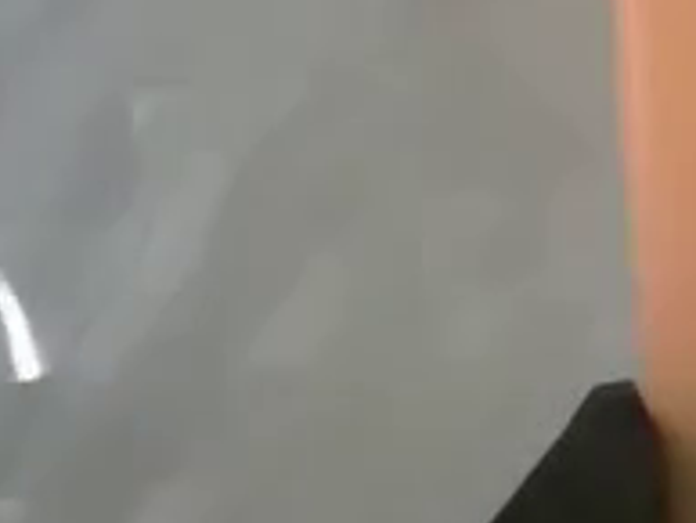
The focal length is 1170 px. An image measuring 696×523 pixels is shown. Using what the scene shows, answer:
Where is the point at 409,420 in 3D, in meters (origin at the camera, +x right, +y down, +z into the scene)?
(0.012, 0.029, 0.217)

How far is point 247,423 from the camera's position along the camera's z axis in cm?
21.4

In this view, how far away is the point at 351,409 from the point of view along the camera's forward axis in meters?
0.214

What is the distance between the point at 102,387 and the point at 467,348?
6.1cm

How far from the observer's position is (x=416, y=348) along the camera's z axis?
0.684 feet

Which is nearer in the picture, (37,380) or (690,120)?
(690,120)

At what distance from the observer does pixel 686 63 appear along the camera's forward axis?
6.6cm

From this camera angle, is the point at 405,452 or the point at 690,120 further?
the point at 405,452

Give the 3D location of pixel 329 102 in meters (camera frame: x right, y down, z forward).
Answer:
(-0.002, -0.024, 0.182)

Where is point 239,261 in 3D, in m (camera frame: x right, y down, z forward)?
(-0.016, 0.000, 0.196)

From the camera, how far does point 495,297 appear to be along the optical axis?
8.03 inches

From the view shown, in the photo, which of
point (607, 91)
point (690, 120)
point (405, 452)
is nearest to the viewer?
point (690, 120)

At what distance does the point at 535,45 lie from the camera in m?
0.179

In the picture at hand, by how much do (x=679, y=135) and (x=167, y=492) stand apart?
6.54 inches

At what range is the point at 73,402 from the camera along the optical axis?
208 mm

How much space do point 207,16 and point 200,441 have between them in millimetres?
79

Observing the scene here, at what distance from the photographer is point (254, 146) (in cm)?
18.5

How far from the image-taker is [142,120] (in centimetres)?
18.2

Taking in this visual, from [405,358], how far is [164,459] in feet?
0.149

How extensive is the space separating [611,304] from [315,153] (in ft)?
0.201

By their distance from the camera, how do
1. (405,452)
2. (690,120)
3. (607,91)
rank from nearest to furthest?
(690,120), (607,91), (405,452)

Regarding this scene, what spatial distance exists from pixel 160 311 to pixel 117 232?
0.053 feet
